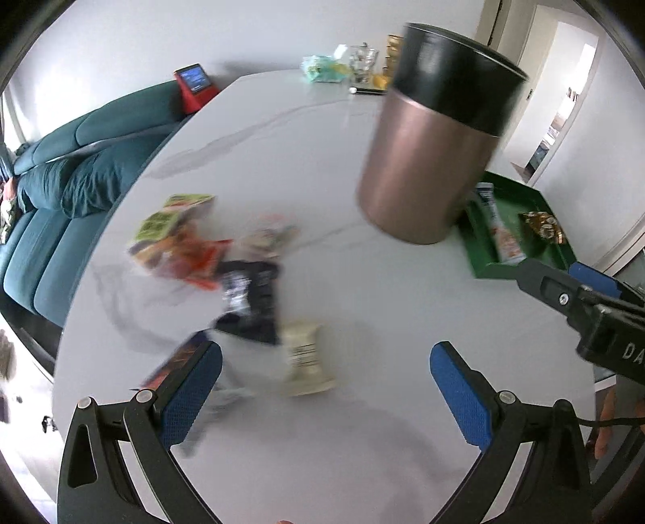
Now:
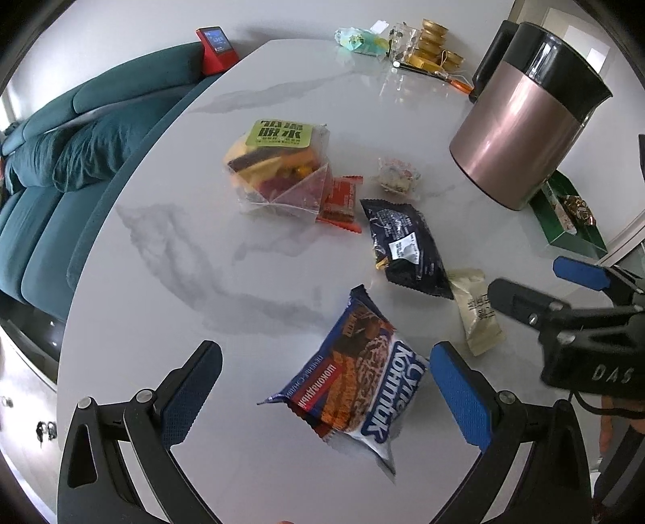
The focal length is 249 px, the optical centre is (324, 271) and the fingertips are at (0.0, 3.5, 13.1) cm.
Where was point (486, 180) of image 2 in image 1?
[383, 218]
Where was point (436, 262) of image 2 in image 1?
[262, 315]
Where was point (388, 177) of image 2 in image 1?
[251, 238]
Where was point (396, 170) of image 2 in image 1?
[262, 230]
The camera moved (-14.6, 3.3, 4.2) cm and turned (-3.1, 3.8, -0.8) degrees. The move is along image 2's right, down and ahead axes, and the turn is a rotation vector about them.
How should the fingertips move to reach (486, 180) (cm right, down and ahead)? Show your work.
Match in image 1: (383, 218)
Lens distortion: too large to triangulate
Depth by eye ≈ 23.7 cm
Right of the camera ≈ 19.6 cm
Down from the camera ≈ -11.0 cm
Offset = (right, down, depth) - fingertips = (19.6, -11.0, 23.7) - (0.0, 3.5, 13.1) = (19.6, -14.5, 10.6) cm
Between the fingers? no
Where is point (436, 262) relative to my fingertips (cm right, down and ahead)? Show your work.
Match in image 1: (262, 315)
Lens distortion: small
Without the rotation = (262, 315) rotated by (3.1, -3.8, 0.8) degrees = (244, 301)
Disparity in x = 244 - 436 = -192 px
Pixels from centre = 244 - 324 = -80 px
Depth = (focal length × move right - pixels from centre × move ahead) / disparity = (249 × (-14.6) - (-80) × 4.2) / (-192) = (-3635.4 - (-336)) / (-192) = -3299.4 / (-192) = 17.2 cm
Right of the camera ≈ 8.4 cm
Down from the camera ≈ -0.7 cm
Offset = (right, down, depth) - fingertips = (8.4, -0.7, 17.2) - (0.0, 3.5, 13.1) = (8.4, -4.2, 4.1) cm
Between the fingers? no
